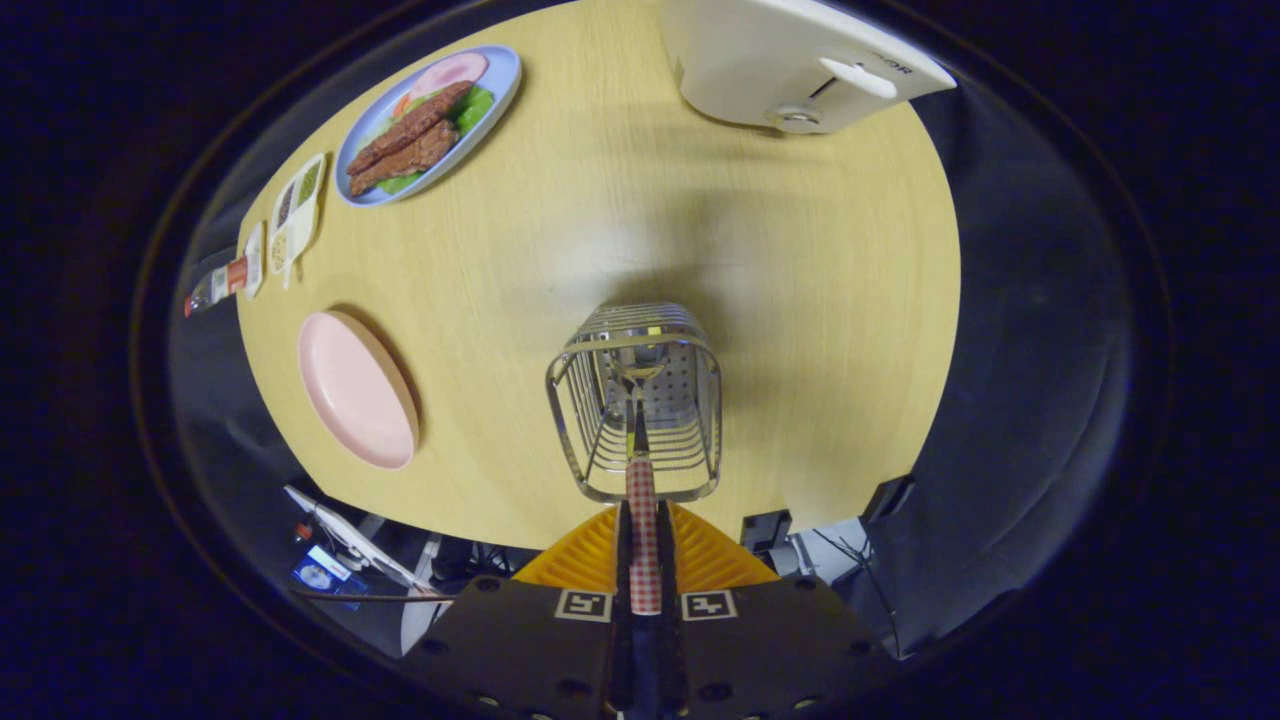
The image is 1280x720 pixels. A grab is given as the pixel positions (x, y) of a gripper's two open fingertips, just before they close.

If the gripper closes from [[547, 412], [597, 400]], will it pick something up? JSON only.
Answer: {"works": true}

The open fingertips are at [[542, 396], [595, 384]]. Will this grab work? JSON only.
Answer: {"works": true}

